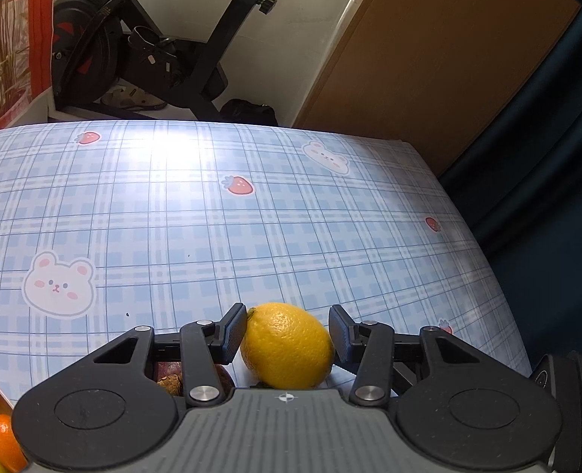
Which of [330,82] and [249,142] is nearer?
[249,142]

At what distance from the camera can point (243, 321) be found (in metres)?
0.14

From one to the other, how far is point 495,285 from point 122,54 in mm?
1159

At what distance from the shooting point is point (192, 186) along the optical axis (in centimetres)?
24.4

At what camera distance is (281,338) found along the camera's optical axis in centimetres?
13.4

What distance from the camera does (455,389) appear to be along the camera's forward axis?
0.183ft

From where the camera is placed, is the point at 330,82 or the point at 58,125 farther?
the point at 330,82

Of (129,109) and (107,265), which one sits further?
(129,109)

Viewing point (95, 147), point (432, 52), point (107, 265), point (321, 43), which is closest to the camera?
point (107, 265)

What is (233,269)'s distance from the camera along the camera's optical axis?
0.704ft

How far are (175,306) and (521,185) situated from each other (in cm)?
57.0

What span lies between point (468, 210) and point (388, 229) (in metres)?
0.33

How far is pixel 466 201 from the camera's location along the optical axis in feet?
1.68

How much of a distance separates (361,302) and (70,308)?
238 millimetres

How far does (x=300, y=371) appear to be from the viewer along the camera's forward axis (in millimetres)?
130

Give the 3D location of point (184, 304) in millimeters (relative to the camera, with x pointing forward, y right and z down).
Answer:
(185, -75, 48)

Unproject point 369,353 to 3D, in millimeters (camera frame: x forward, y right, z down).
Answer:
(80, 25, 36)

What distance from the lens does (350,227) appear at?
0.29m

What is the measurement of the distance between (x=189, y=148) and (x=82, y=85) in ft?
2.97

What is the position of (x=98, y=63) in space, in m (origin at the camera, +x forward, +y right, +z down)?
(0.645, -0.646, -0.592)

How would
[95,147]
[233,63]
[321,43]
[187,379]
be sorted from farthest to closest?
[233,63], [321,43], [95,147], [187,379]

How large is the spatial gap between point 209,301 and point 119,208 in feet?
0.36

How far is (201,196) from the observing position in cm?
24.2
